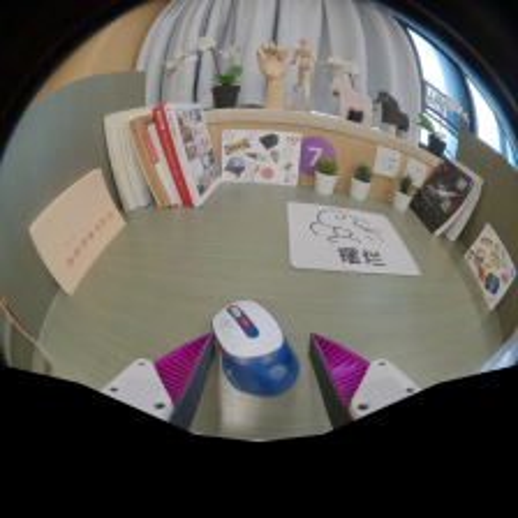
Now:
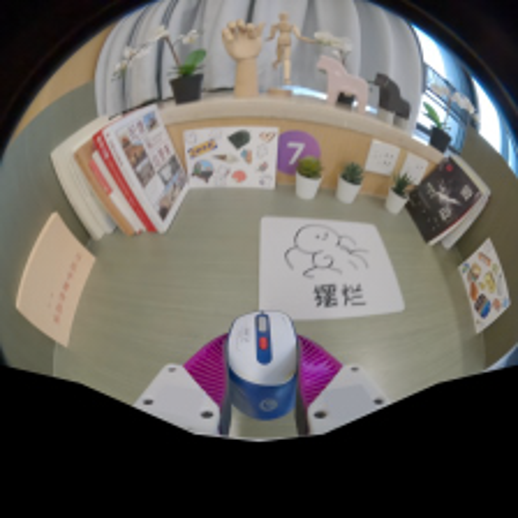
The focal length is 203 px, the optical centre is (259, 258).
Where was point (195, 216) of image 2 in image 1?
[228, 198]
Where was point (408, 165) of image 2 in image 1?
[409, 168]
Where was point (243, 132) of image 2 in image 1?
[273, 136]
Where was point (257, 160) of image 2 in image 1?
[283, 160]
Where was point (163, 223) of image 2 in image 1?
[199, 198]
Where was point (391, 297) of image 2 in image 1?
[407, 264]
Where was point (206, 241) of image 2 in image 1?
[239, 214]
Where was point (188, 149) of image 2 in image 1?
[225, 145]
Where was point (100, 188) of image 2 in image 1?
[148, 157]
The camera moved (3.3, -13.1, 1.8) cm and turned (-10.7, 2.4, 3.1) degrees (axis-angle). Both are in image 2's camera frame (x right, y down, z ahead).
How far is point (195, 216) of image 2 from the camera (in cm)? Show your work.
Match in image 1: (228, 198)
Lens distortion: small
Corrected for the turn = (228, 198) rotated by (10.7, -2.4, -3.1) degrees = (212, 155)
Shift in y = 155 - 216 = -61 px
Pixels from centre = 155 - 258 = -103 px
Depth = (focal length × move down - pixels from centre × move ahead) / shift = (203 × (-13.1) - (-103) × 1.8) / (-61) = (-2659.3 - (-185.4)) / (-61) = -2473.9 / (-61) = 40.6 cm
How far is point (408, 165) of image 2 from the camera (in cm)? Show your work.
Match in image 1: (409, 168)
Lens distortion: too large to triangulate
Depth ≈ 38.5 cm
